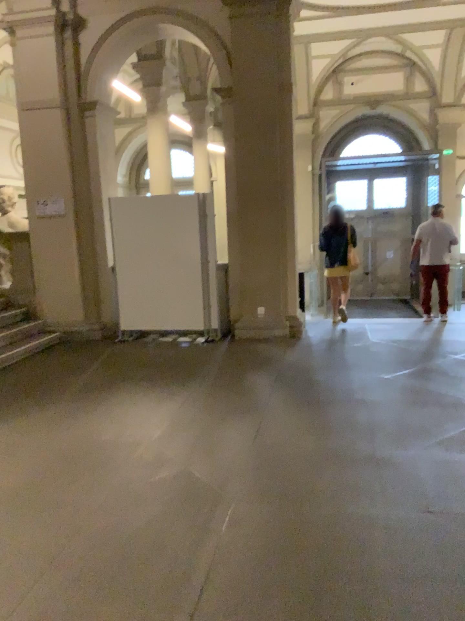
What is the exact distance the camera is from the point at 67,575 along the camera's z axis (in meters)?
2.28

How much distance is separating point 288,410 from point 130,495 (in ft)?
5.36

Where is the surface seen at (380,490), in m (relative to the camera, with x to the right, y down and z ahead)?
(0.82, 1.01, 2.88)

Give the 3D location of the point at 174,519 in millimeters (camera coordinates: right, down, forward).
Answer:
(-307, 1093, 2688)

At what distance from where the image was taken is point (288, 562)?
90.7 inches

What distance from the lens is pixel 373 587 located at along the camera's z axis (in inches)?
83.9

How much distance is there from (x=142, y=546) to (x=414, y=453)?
180cm

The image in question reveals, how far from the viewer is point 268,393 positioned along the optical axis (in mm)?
4648

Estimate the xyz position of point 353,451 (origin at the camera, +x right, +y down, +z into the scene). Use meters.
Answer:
(0.79, 0.93, 3.38)

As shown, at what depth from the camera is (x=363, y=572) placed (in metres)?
2.22

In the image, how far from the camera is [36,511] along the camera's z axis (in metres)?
2.80

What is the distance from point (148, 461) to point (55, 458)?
0.64 meters

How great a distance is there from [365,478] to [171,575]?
1.30 meters

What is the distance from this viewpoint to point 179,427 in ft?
12.9

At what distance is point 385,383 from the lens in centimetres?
472

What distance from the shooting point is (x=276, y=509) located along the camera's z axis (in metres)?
2.73
